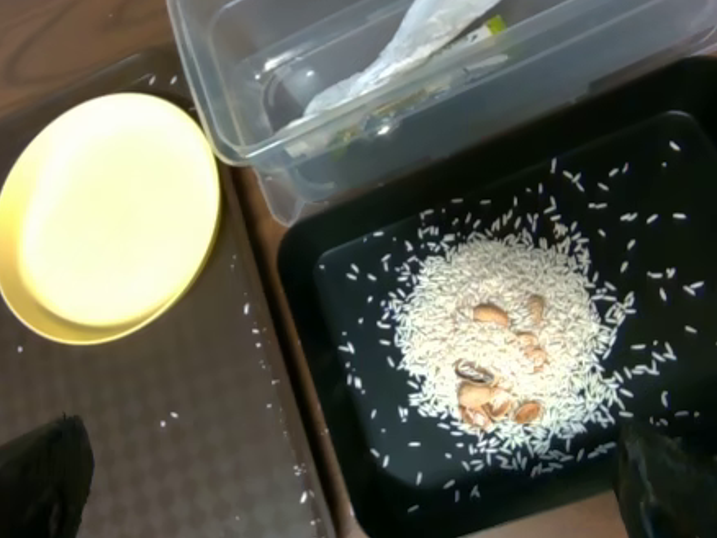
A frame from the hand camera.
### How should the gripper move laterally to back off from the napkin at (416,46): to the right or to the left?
Left

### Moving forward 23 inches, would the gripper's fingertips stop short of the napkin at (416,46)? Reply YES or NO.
NO

